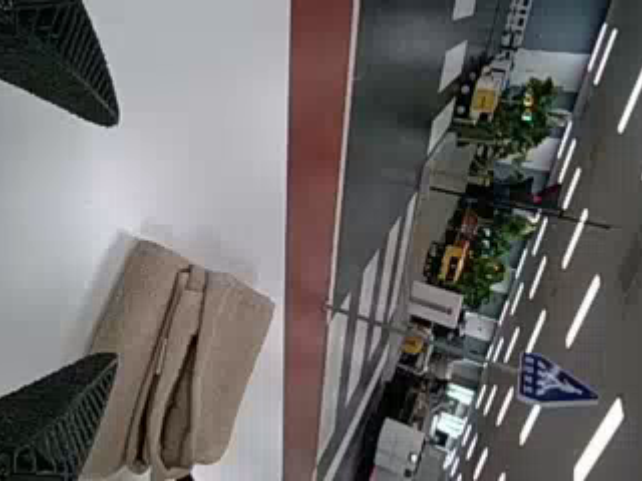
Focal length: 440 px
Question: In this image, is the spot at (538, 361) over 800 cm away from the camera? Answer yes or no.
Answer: no

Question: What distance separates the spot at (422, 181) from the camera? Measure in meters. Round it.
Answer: Depth: 6.28 m.

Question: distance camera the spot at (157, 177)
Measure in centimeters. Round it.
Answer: The spot at (157, 177) sits about 32 cm away.

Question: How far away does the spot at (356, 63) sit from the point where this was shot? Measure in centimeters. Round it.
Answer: About 297 cm from the camera.

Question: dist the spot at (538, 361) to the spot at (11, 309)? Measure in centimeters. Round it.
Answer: ~359 cm

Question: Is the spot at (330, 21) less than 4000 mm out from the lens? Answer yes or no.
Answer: yes

